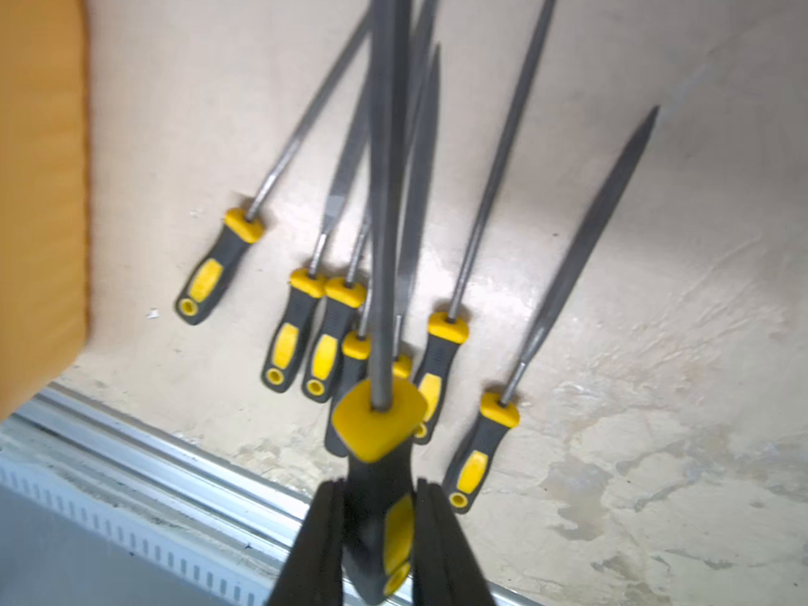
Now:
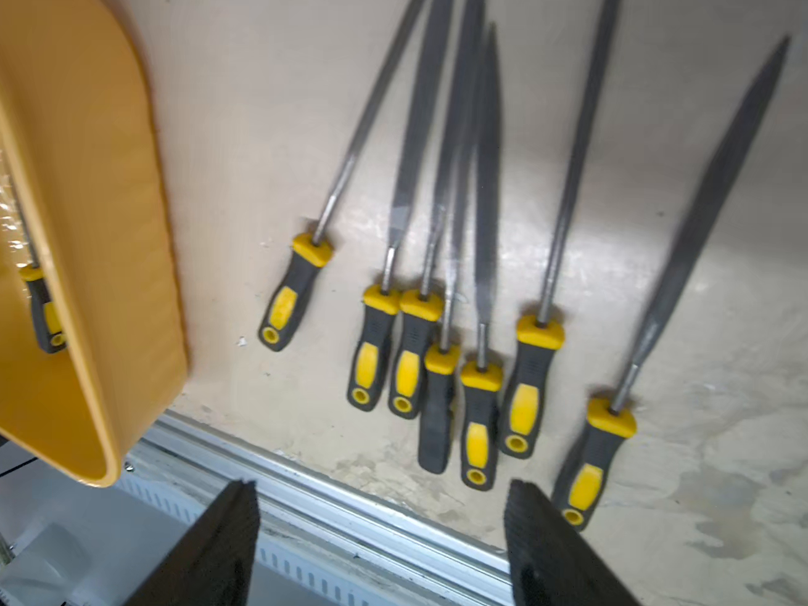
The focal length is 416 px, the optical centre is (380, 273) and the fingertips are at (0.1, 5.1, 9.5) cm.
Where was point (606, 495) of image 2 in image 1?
[488, 482]
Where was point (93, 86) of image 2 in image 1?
[26, 15]
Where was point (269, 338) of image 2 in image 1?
[186, 310]
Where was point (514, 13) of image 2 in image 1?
[456, 40]
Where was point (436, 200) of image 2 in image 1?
[371, 195]
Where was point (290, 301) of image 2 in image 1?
[213, 275]
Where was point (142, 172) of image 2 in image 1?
[66, 117]
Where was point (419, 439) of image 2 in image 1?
[328, 422]
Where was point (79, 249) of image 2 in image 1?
out of view
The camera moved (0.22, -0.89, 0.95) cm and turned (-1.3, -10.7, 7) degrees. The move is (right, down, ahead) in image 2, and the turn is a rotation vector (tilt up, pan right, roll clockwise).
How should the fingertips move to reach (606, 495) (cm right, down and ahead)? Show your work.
Same point in image 1: (488, 482)
Lens distortion: small
Without the rotation = (488, 482) rotated by (1.3, 10.7, -7) degrees = (601, 465)
Parallax in y = 465 − 495 = -30 px
Pixels from centre = 465 − 273 = 192 px
Depth = (focal length × move down − pixels from centre × move ahead) / parallax = (416 × (-0.89) − 192 × 0.95) / (-30) = (-370.24 − 182.4) / (-30) = -552.64 / (-30) = 18.4 cm
Right of the camera ≈ 10.0 cm
Down from the camera ≈ 9.2 cm
Offset = (right, down, depth) − fingertips = (10.0, 9.2, 18.4) − (0.1, 5.1, 9.5) = (9.9, 4.1, 8.9) cm
Would closing now pinch that exact spot? no
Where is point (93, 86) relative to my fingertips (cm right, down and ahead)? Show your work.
Same point in image 1: (26, 15)
Lens distortion: small
Without the rotation = (26, 15) rotated by (1.3, 10.7, -7) degrees = (115, 72)
Parallax in x = 115 − 93 = 22 px
Pixels from centre = 115 − 380 = -265 px
Depth = (focal length × move right − pixels from centre × move ahead) / parallax = (416 × 0.22 − (-265) × 0.95) / 22 = (91.52 − (-251.75)) / 22 = 343.27 / 22 = 15.6 cm
Right of the camera ≈ -10.8 cm
Down from the camera ≈ -6.6 cm
Offset = (right, down, depth) − fingertips = (-10.8, -6.6, 15.6) − (0.1, 5.1, 9.5) = (-10.9, -11.7, 6.1) cm
Would closing now pinch that exact spot? no
